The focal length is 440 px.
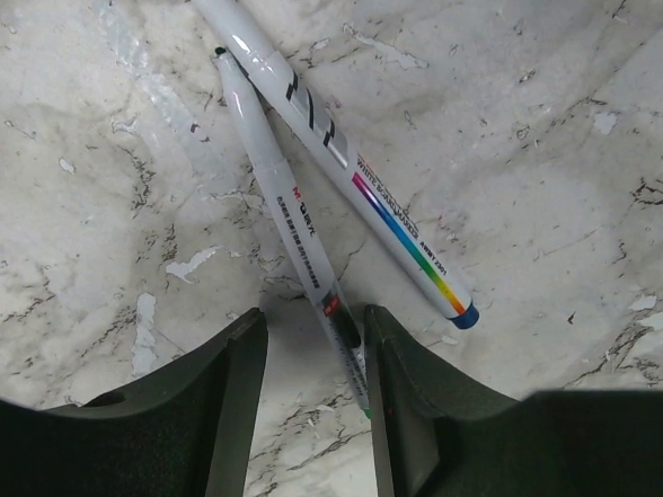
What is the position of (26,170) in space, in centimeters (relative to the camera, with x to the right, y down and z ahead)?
(-8.8, -2.2, 12.8)

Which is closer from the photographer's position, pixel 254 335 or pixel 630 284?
pixel 254 335

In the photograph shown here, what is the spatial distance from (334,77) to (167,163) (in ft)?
0.174

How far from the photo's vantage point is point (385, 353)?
0.328 feet

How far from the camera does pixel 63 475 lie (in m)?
0.042

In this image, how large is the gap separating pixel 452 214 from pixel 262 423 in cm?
10.9

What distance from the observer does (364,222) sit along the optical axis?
0.135 meters

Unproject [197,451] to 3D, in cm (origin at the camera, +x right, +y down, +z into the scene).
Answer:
(-2.2, 3.3, 7.1)

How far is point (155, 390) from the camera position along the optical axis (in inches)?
3.07

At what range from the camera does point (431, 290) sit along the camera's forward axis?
140mm

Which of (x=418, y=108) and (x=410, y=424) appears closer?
(x=410, y=424)

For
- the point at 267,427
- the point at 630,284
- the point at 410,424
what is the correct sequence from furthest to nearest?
1. the point at 267,427
2. the point at 630,284
3. the point at 410,424

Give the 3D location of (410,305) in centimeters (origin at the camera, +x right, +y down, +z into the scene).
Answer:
(2.7, 1.9, 14.9)

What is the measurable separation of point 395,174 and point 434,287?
3.8 cm

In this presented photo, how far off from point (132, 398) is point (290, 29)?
0.092 meters

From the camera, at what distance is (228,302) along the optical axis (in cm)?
14.8

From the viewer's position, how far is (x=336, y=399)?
0.167m

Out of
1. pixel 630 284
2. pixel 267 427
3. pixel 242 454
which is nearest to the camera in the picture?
pixel 242 454

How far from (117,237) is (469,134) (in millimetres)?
109

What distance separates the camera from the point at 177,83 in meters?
0.118

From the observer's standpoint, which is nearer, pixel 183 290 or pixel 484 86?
pixel 484 86

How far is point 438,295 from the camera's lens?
14.0 centimetres
